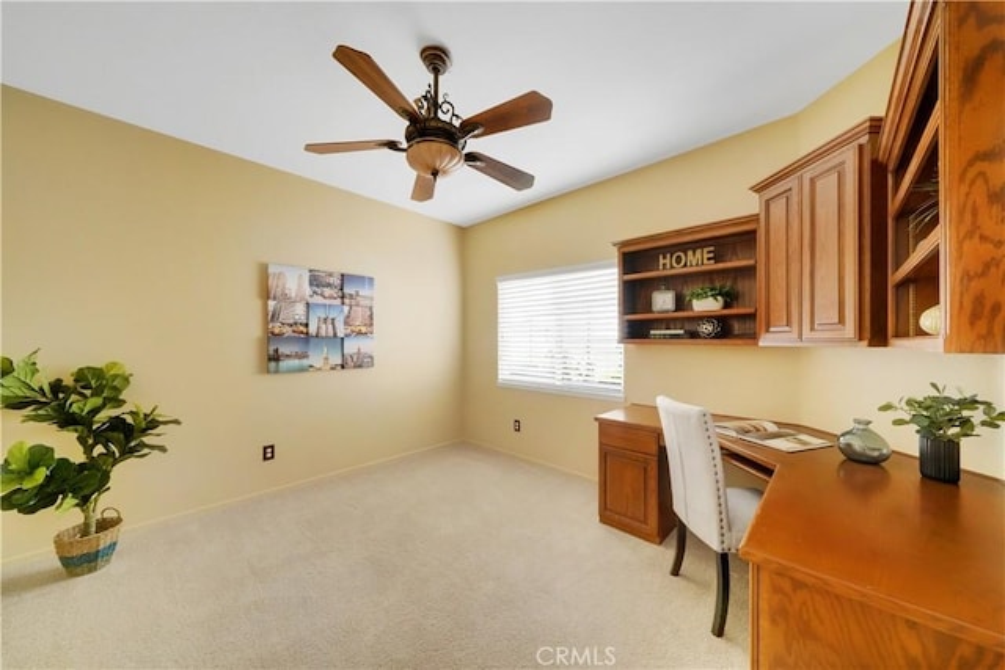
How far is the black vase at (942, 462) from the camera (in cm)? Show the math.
Opposite edges: (939, 437), (939, 482)
Physical size ≈ 16.5 cm
Apparent size = 482 - 437 = 45 px
Focal length ≈ 360 px
Distance = focal length × physical size / apparent size = 360 × 16.5 / 45 = 132.0 cm
